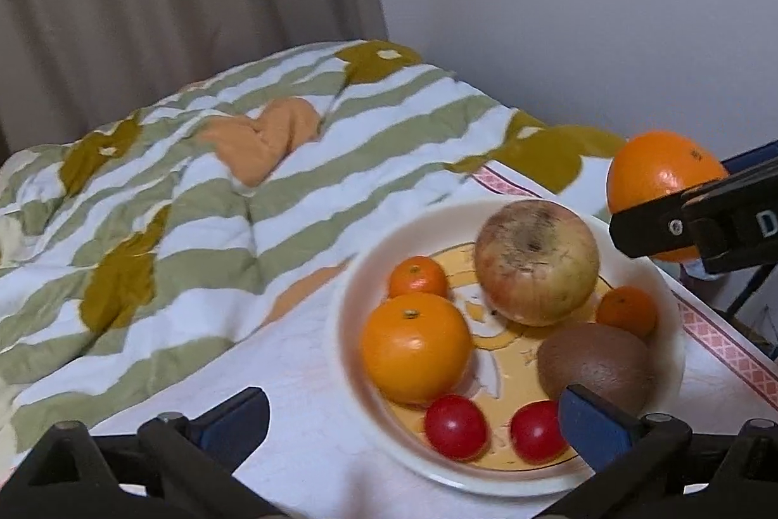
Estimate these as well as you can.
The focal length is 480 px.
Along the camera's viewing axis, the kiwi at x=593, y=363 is 219 millimetres out.
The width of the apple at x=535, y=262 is 70 millimetres.
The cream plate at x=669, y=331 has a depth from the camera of 242 millimetres.
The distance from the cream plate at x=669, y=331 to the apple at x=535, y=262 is 92 millimetres.
